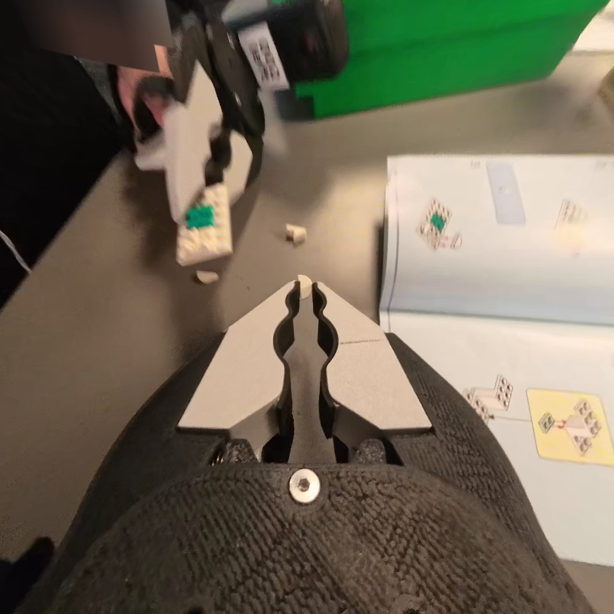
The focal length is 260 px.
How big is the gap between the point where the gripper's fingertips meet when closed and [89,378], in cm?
16.4

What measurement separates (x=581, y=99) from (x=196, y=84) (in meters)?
0.377

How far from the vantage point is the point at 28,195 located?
0.716ft

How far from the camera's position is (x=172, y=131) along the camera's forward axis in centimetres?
15.0

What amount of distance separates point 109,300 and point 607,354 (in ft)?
1.145

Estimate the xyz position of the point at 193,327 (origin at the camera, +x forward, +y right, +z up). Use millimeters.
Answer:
(190, -84, -15)

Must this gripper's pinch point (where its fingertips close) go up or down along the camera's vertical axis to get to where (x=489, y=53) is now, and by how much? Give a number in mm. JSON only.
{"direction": "up", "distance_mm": 230}

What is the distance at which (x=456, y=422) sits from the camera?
0.214 ft

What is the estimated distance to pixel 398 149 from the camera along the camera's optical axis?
0.252 metres

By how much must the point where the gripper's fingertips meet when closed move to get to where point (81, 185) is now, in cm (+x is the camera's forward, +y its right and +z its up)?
(10.1, -22.2, 10.6)

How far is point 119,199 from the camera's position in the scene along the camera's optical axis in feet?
0.800

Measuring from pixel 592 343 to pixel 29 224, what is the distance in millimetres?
438

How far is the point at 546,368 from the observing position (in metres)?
0.163

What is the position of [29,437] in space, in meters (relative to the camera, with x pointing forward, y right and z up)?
(0.165, -0.177, -0.083)

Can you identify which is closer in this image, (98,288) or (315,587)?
(315,587)

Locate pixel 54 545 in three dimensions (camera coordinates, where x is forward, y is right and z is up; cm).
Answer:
(14.2, -13.9, -13.1)

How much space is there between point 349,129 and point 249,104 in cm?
10.8

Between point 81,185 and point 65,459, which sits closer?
point 65,459

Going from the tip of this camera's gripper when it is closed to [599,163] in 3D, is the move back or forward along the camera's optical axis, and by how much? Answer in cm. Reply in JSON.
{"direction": "forward", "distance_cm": 2.5}

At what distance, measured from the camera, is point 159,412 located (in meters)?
0.068

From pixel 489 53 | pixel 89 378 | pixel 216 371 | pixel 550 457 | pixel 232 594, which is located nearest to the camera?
pixel 232 594

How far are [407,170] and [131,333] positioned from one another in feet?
0.775

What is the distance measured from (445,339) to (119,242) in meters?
0.273

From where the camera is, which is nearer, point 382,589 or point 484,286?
point 382,589

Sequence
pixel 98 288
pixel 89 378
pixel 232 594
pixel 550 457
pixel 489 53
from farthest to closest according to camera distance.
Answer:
pixel 489 53, pixel 98 288, pixel 89 378, pixel 550 457, pixel 232 594

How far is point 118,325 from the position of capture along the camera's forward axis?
0.633ft

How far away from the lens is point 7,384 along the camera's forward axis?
0.585 feet
